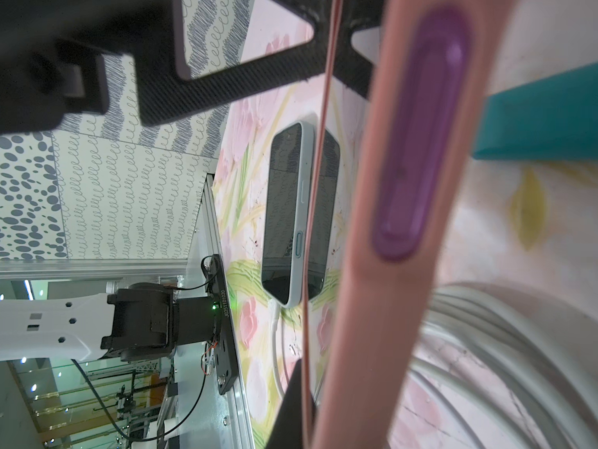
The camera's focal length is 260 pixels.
Operator: If you stretched a string from pixel (x=557, y=287) straight to pixel (x=567, y=16), how long would it be (centimetres)?
Robot: Pixel (x=567, y=16) lies at a distance from pixel (x=557, y=287) of about 8.7 cm.
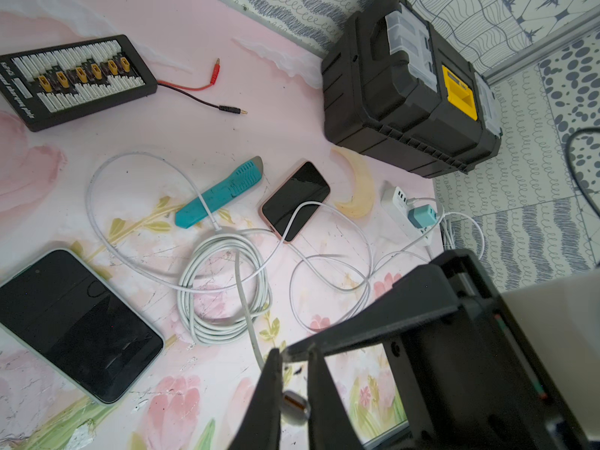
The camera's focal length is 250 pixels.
Operator: If you stretched a string from pixel (x=216, y=160) straight to pixel (x=221, y=154), how long would it be (centimetres)?
Robot: Pixel (x=221, y=154) lies at a distance from pixel (x=216, y=160) of about 1.3 cm.
